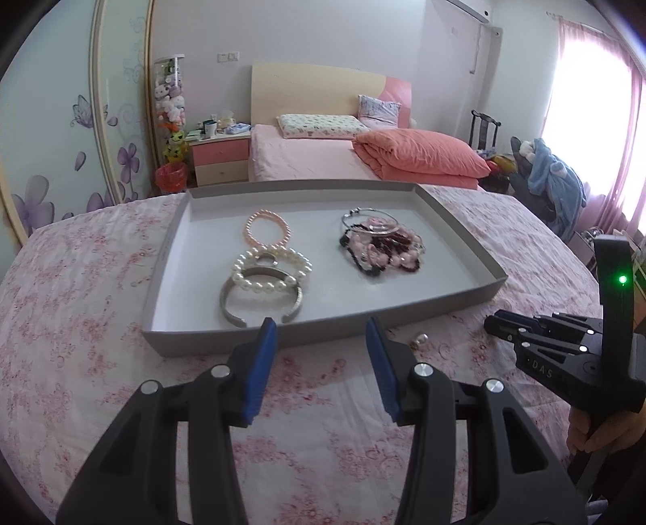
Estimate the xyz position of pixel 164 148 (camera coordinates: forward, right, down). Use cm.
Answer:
(155.2, -127.3, -93.1)

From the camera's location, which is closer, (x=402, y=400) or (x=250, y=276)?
(x=402, y=400)

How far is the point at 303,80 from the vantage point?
5.321 feet

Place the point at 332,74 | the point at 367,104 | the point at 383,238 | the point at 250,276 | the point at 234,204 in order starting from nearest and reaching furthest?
the point at 250,276 < the point at 383,238 < the point at 234,204 < the point at 332,74 < the point at 367,104

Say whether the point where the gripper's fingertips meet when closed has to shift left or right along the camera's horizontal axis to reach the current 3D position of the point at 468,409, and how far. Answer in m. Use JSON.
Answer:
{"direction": "right", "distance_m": 0.049}

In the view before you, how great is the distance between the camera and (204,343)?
0.145 meters

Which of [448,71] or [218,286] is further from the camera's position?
[448,71]

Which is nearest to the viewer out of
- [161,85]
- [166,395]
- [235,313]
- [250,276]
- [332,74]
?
[166,395]

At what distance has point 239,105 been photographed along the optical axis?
1.678m

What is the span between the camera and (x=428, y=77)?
72.84 inches

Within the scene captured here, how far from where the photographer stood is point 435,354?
177 millimetres

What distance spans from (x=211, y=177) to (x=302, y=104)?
953 millimetres

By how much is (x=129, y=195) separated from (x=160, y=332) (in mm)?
1698

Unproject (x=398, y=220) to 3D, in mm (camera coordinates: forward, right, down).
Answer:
(317, 102, -57)

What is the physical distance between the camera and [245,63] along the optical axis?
1.440 meters

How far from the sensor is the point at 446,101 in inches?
81.70

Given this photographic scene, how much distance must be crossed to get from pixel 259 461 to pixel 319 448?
0.125 feet

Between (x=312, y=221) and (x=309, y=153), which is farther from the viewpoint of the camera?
(x=309, y=153)

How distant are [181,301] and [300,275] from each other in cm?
10.8

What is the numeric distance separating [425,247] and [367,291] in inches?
4.41

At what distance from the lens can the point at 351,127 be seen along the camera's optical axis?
162.4 centimetres

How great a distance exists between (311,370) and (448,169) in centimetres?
128.7

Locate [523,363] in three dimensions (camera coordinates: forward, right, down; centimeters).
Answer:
(11.6, 13.6, 6.8)

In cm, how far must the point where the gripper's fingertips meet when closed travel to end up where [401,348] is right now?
5.2

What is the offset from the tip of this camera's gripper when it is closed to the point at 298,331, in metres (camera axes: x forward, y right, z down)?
(0.025, -0.015, 0.009)

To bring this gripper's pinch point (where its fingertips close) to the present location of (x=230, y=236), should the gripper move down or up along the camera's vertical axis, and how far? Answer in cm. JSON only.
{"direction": "up", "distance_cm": 6.4}

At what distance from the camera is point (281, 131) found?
1658 millimetres
